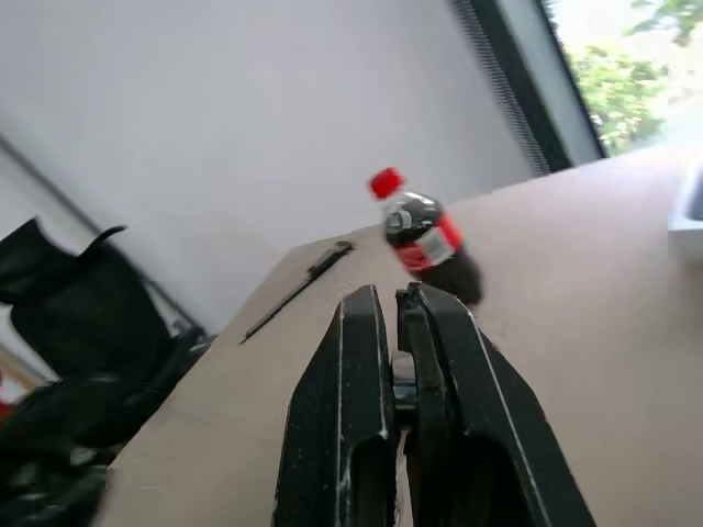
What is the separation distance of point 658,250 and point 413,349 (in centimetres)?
34.2

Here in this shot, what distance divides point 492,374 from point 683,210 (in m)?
0.327

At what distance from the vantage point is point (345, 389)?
2.43 inches

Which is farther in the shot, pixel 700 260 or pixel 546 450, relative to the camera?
pixel 700 260

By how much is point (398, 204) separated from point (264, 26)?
63.7cm

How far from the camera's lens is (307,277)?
714 millimetres

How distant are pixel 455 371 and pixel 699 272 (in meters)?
0.321

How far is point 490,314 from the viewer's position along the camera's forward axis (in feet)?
1.272

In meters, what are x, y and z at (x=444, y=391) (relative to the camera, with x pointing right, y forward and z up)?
(0.014, 0.063, -0.019)

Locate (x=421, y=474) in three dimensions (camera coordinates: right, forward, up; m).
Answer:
(0.011, 0.061, -0.030)

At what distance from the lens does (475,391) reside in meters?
0.061

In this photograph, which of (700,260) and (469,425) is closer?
(469,425)

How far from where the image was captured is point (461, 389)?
6.1 cm

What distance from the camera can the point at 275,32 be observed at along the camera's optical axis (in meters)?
0.822

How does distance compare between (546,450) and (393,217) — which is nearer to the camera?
(546,450)

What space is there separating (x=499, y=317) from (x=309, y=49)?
66.6 cm

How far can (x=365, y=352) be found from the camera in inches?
2.66

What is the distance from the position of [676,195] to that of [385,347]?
39.6 cm

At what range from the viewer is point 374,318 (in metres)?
0.076

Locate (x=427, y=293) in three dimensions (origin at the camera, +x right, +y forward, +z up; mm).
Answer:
(16, 84, -6)

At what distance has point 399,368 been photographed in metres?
0.070
